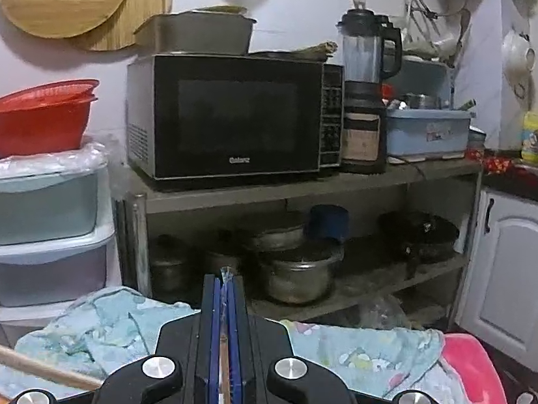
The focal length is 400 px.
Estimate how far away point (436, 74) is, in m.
1.275
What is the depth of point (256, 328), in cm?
9.5
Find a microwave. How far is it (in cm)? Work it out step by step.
Pixel: (205, 118)
Opposite edges: (232, 178), (236, 55)
Apparent size = √((236 − 232)² + (178 − 55)²) = 123 px
Real size ≈ 26.3 cm
Depth = focal length × real size ÷ apparent size = 400 × 26.3 ÷ 123 = 85.5 cm
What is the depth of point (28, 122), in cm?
72.5
